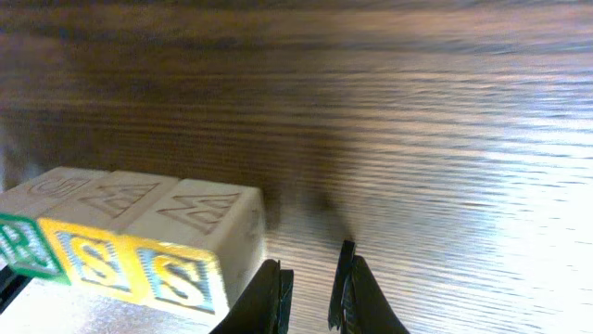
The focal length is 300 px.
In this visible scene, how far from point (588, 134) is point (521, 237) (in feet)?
0.10

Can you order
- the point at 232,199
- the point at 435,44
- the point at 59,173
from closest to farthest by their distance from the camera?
the point at 435,44
the point at 232,199
the point at 59,173

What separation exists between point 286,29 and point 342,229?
0.06m

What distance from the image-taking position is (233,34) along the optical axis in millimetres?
78

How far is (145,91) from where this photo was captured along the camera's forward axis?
94 millimetres

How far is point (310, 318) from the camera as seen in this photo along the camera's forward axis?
64 millimetres

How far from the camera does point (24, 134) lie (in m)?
0.12

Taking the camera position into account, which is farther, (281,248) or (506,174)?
(281,248)

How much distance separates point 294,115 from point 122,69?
56 millimetres

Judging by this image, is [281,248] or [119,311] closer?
[281,248]

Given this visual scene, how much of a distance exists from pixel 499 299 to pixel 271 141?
3.38 inches

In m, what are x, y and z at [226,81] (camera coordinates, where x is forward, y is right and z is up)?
(0.085, -0.019, 0.024)

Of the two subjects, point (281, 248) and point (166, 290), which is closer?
point (166, 290)

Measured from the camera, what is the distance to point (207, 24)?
79 mm

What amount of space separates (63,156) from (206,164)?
66 millimetres

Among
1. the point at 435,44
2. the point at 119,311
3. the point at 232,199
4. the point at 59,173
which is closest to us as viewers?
the point at 435,44

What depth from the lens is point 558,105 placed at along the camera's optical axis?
0.07 meters

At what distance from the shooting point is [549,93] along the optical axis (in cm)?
6.5

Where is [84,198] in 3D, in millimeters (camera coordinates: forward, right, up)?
(98, -69, -10)

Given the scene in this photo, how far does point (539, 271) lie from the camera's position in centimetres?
8.4

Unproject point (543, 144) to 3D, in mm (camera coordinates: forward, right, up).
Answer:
(69, 58, 5)

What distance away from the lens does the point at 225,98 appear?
87mm

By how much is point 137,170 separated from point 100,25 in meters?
0.05
